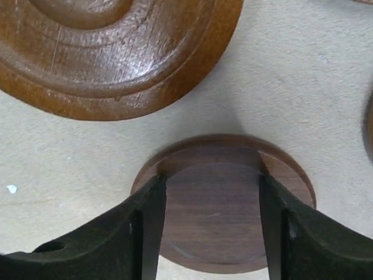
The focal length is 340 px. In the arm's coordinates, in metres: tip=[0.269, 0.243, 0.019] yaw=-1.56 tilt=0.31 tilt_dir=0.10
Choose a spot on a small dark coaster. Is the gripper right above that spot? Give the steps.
Small dark coaster: at (213, 227)
Spot straight below the gripper: (212, 177)
Error right in the picture: about 0.000 m
Error up in the picture: about -0.032 m
Picture right, in the arm's axes = (cos(yaw), sin(yaw)) = (cos(-1.56), sin(-1.56)) = (0.011, -1.000)
Picture up, in the arm's axes = (-sin(yaw), cos(yaw)) = (1.000, 0.011)
Move = error right * picture right + error up * picture up = 0.000 * (0.011, -1.000) + (-0.032) * (1.000, 0.011) = (-0.032, 0.000) m
Goal = tip + move = (0.269, 0.243) + (-0.032, 0.000) = (0.237, 0.243) m
Length of the move = sqrt((-0.032)^2 + 0.000^2) = 0.032 m
Lined up (within 0.02 m)? 0.032 >= 0.02, so no
